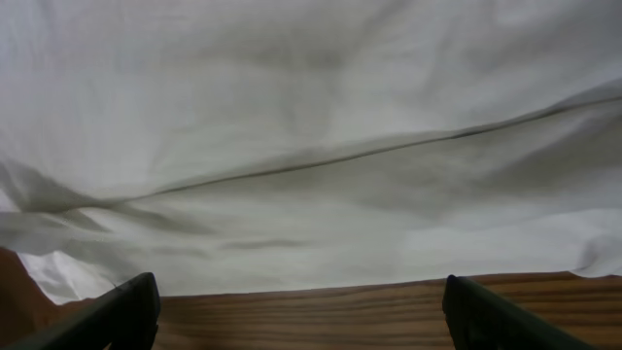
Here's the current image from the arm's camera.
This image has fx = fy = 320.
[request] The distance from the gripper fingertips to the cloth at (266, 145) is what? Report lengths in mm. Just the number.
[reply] 111
